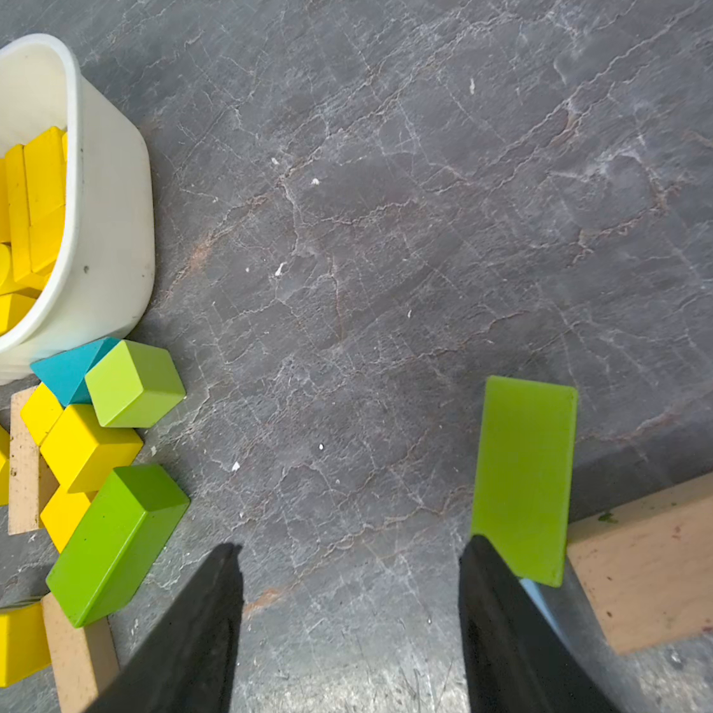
In this shot, the vertical image direction of the tan block near (697, 558) with respect to the teal wedge is down.
the teal wedge is the destination; in depth from the camera, the tan block near (697, 558) goes farther
To reach the flat green block near (524, 480), the tan block near (697, 558) would have to move horizontally in the image, toward the left.
the flat green block near (524, 480) is the destination; in depth from the camera, the teal wedge goes closer
The teal wedge is the target; the vertical direction the flat green block near (524, 480) needs to travel in the image is up.
